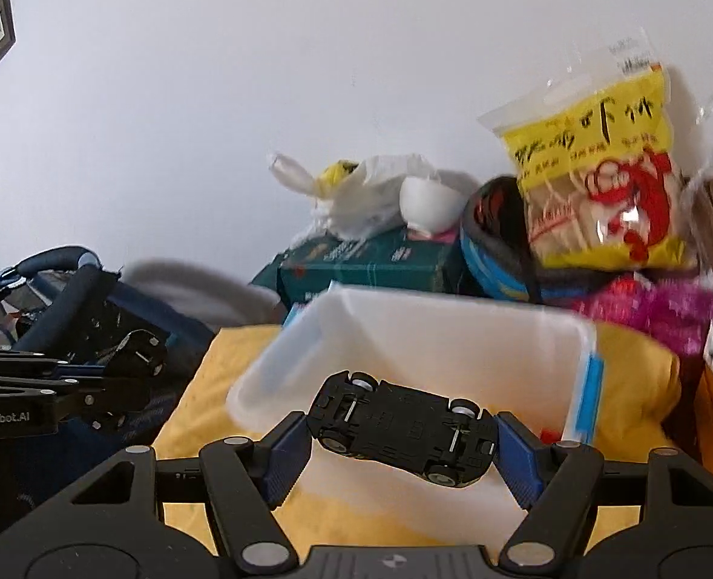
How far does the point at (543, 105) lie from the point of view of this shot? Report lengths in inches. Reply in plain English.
From the viewpoint of this photo, the point at (543, 105) is 21.0 in away.
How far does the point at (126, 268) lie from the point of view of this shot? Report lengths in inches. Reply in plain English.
From the viewpoint of this photo, the point at (126, 268) is 45.9 in away.
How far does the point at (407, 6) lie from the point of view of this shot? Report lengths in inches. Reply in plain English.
From the viewpoint of this photo, the point at (407, 6) is 22.1 in away.
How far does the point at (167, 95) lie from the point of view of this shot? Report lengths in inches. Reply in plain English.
From the viewpoint of this photo, the point at (167, 95) is 31.6 in away.
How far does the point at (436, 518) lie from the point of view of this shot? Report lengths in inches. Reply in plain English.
From the viewpoint of this photo, the point at (436, 518) is 12.1 in away.
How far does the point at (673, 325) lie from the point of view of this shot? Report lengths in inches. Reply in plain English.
From the viewpoint of this photo, the point at (673, 325) is 15.6 in away.
